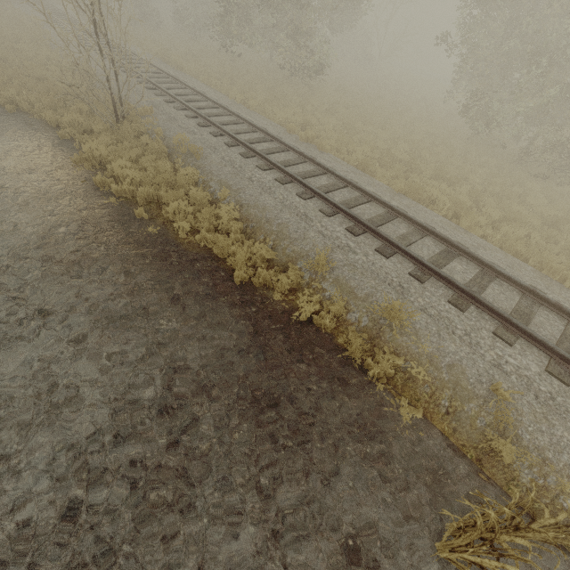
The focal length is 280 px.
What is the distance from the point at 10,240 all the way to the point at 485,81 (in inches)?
900

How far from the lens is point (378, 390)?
5246 millimetres

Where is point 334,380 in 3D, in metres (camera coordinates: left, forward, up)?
(-0.91, 5.25, -1.76)

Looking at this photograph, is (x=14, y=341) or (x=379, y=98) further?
(x=379, y=98)

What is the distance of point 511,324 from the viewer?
5.77m

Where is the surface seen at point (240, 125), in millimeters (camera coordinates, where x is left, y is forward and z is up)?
(1880, 11914, 6683)

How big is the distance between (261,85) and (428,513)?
70.1ft

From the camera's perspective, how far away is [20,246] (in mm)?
6398

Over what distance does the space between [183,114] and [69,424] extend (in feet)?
39.0

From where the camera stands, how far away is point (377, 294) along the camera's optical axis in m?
6.19

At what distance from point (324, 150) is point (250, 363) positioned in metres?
9.78

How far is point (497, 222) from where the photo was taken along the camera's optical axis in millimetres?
10141

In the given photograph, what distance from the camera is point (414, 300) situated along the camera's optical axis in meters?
6.18

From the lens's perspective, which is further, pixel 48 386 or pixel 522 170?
pixel 522 170

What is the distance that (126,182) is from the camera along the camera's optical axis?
320 inches

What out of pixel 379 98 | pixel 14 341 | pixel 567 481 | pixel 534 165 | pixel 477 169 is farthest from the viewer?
pixel 379 98

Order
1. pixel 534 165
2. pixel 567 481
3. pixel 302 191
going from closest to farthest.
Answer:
pixel 567 481, pixel 302 191, pixel 534 165

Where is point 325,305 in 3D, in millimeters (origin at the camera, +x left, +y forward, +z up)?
(-870, 6117, -449)

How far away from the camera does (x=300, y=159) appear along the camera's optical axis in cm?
1018

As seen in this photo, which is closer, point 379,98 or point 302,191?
point 302,191

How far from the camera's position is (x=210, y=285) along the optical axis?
252 inches

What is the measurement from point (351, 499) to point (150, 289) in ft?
17.1
